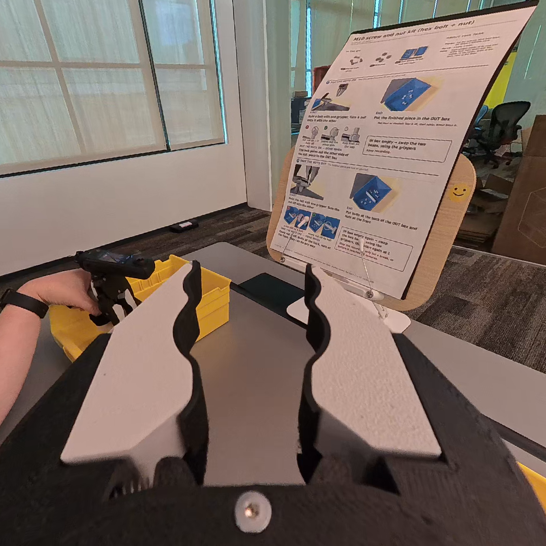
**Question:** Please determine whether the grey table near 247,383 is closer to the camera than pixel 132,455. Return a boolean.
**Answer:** False

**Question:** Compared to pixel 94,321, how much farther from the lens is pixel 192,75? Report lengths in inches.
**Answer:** Around 102.6 in deeper.

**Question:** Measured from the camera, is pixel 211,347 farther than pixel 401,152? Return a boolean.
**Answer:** True

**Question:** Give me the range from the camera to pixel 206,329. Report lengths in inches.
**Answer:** The camera is 25.0 in from pixel 206,329.

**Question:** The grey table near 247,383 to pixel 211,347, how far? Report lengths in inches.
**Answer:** Roughly 4.7 in.

